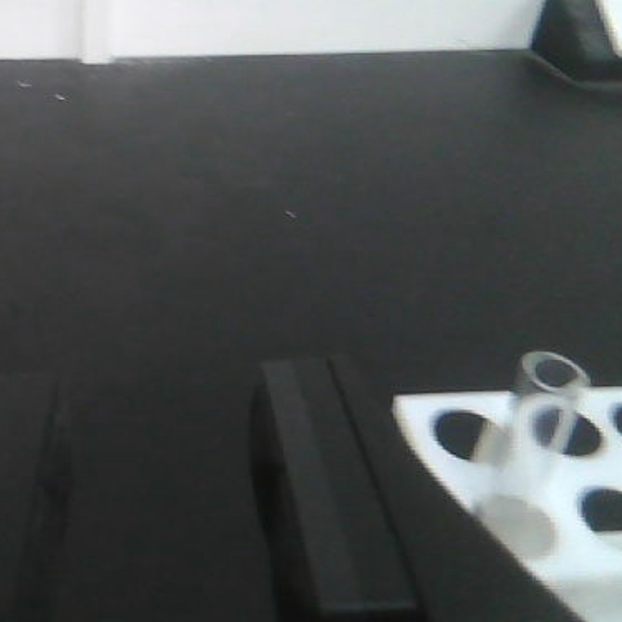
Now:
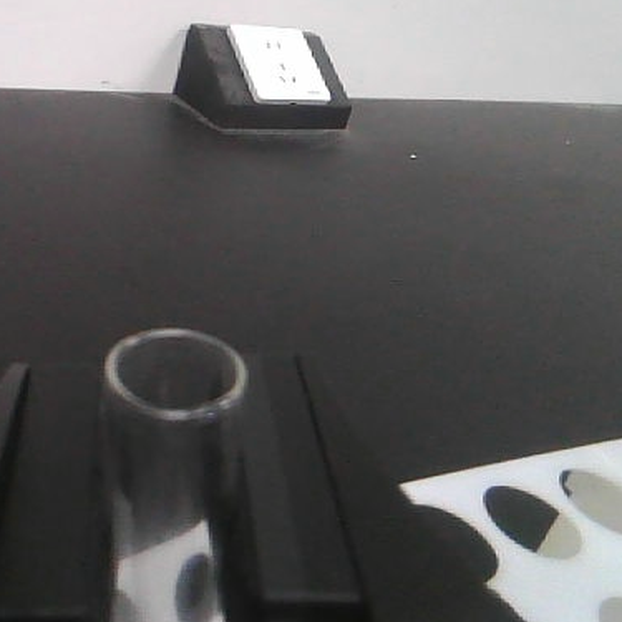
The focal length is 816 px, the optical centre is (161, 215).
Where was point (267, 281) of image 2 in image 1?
[620, 235]
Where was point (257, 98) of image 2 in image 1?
[621, 53]
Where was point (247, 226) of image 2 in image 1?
[603, 183]
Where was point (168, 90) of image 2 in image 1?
[524, 46]
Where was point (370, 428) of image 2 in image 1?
out of view
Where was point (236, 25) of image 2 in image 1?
out of view
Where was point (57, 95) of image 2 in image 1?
[415, 56]
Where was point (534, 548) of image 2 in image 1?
out of view
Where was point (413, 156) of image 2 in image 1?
out of view
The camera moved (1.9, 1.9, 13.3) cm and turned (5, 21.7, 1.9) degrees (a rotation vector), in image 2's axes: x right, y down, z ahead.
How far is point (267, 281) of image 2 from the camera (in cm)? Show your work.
In image 1: (620, 235)
Lens distortion: small
With the camera's turn undone = (620, 235) rotated by (-5, -21.7, -1.9) degrees = (273, 292)
Parallax in y = 292 - 281 = 11 px
Pixels from centre = 292 - 215 = 77 px
Depth = (focal length * move down - pixels from centre * move ahead) / parallax = (816 * 1.9 - 77 * 13.3) / 11 = (1550.4 - 1024.1) / 11 = 526.3 / 11 = 47.8 cm
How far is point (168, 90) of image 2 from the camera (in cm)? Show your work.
In image 1: (524, 46)
Lens distortion: small
With the camera's turn undone = (524, 46) rotated by (-5, -21.7, -1.9) degrees = (187, 125)
Parallax in y = 125 - 90 = 35 px
Pixels from centre = 125 - 215 = -90 px
Depth = (focal length * move down - pixels from centre * move ahead) / parallax = (816 * 1.9 - (-90) * 13.3) / 35 = (1550.4 - (-1197)) / 35 = 2747.4 / 35 = 78.5 cm
